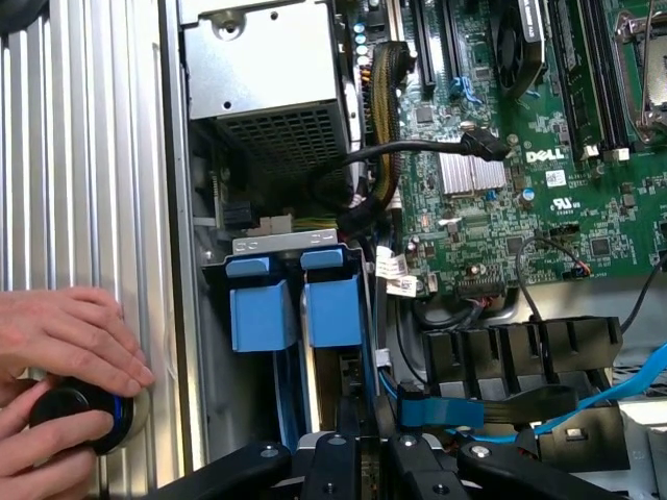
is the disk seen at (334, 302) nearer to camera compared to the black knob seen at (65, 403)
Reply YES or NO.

YES.

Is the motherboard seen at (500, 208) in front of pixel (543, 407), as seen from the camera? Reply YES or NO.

NO.

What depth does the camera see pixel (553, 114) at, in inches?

About 11.9 inches.

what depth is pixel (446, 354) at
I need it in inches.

About 8.7 inches.

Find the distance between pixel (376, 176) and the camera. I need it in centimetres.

About 23.9 centimetres.

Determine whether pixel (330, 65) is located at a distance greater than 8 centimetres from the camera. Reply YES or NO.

YES.

